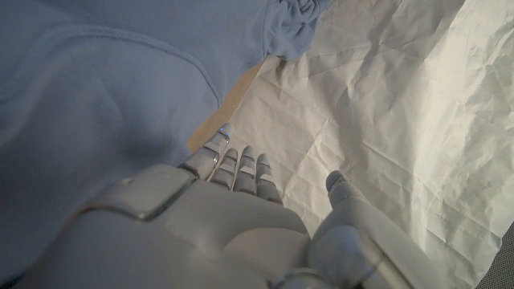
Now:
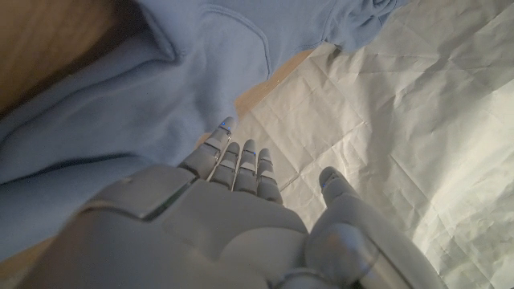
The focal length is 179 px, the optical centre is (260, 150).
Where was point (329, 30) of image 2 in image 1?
[268, 42]
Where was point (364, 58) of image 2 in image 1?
[308, 62]
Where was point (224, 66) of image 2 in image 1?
[150, 106]
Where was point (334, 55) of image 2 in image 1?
[281, 67]
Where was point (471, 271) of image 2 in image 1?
[470, 227]
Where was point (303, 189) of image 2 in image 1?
[292, 206]
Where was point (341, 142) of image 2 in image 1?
[314, 146]
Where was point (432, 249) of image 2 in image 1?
[431, 219]
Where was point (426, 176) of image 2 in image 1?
[400, 151]
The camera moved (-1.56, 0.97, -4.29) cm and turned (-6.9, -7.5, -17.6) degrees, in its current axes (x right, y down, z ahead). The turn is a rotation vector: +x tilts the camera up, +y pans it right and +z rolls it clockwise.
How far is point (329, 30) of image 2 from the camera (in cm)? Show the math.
In image 1: (268, 42)
Lens distortion: small, but non-square pixels can throw off triangulation
Depth ≈ 34.4 cm
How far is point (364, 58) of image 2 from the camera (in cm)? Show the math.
In image 1: (308, 62)
Lens distortion: small, but non-square pixels can throw off triangulation
Depth ≈ 52.5 cm
